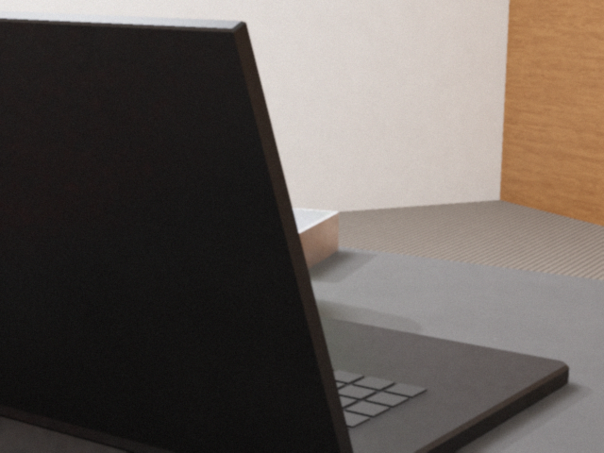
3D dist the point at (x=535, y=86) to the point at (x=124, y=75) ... 4.7 m
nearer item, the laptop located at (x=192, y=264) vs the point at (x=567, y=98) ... The laptop located at (x=192, y=264)
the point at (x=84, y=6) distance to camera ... 4.4 m
